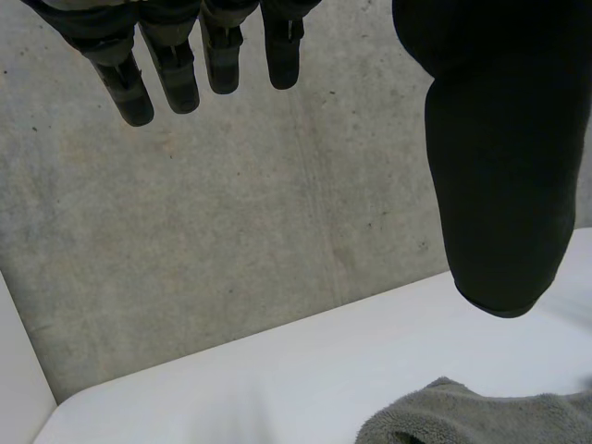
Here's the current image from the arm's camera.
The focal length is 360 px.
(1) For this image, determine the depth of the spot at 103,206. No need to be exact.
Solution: Somewhere near 64 centimetres.
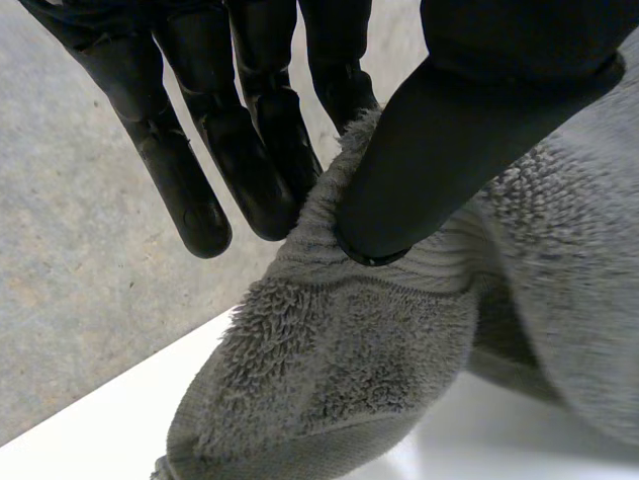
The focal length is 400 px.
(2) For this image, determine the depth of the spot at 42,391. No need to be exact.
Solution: Somewhere near 49 centimetres.
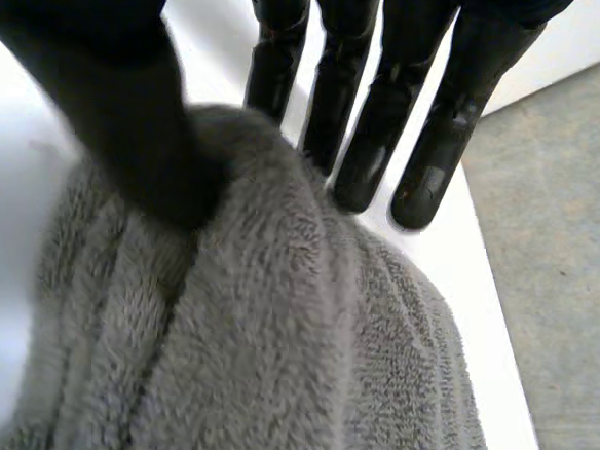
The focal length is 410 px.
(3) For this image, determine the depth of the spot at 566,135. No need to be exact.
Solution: Somewhere near 72 centimetres.
